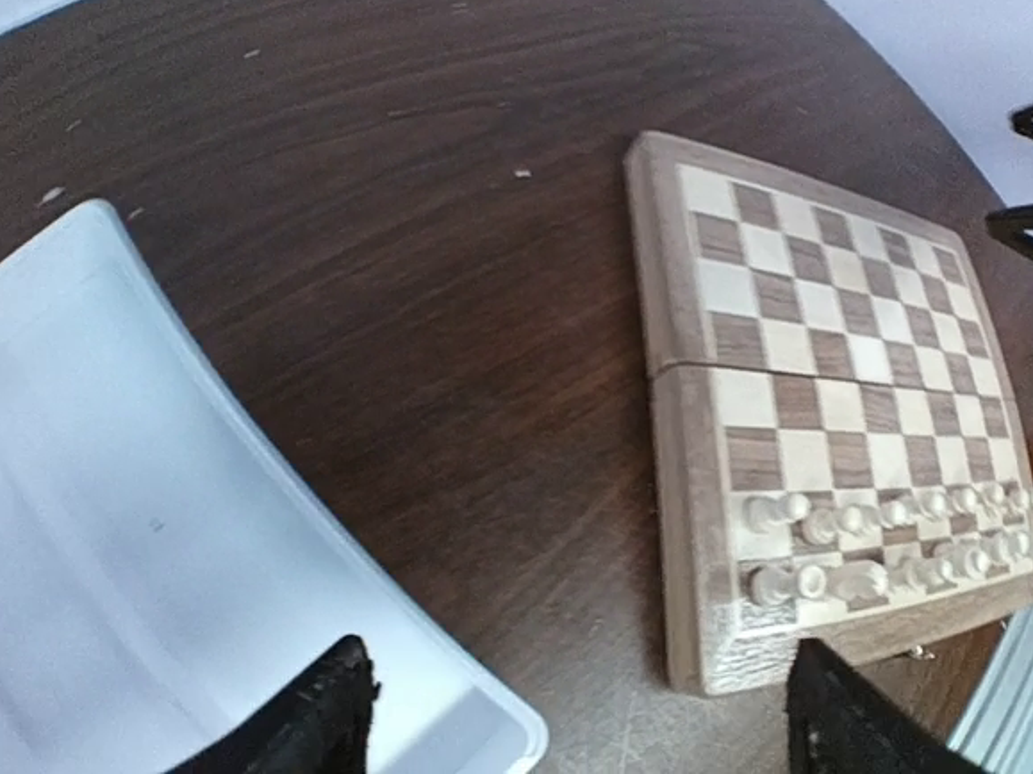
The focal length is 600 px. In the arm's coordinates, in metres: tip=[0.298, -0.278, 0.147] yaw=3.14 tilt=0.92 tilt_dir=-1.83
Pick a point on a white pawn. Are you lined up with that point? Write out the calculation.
White pawn: at (764, 514)
Where the gripper would land if lowered vertically: (467, 650)
Gap right in the picture ~ 0.114 m
Gap up in the picture ~ 0.054 m
Picture right, in the arm's axes = (cos(yaw), sin(yaw)) = (cos(3.14), sin(3.14)) = (-1.000, 0.002)
Picture up, in the arm's axes = (-sin(yaw), cos(yaw)) = (-0.002, -1.000)
Move = gap right * picture right + gap up * picture up = 0.114 * (-1.000, 0.002) + 0.054 * (-0.002, -1.000) = (-0.114, -0.054) m
Goal = tip + move = (0.298, -0.278) + (-0.114, -0.054) = (0.184, -0.332) m
Distance to move = sqrt((-0.114)**2 + (-0.054)**2) = 0.126 m
Lined up (within 0.02 m)? 0.126 >= 0.02, so no
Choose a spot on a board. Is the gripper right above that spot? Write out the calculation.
Board: at (828, 368)
Where the gripper would land if lowered vertically: (467, 650)
Gap right in the picture ~ 0.173 m
Gap up in the picture ~ 0.134 m
Picture right, in the arm's axes = (cos(yaw), sin(yaw)) = (cos(3.14), sin(3.14)) = (-1.000, 0.002)
Picture up, in the arm's axes = (-sin(yaw), cos(yaw)) = (-0.002, -1.000)
Move = gap right * picture right + gap up * picture up = 0.173 * (-1.000, 0.002) + 0.134 * (-0.002, -1.000) = (-0.173, -0.134) m
Goal = tip + move = (0.298, -0.278) + (-0.173, -0.134) = (0.125, -0.412) m
Distance to move = sqrt((-0.173)**2 + (-0.134)**2) = 0.219 m
Lined up (within 0.02 m)? 0.219 >= 0.02, so no
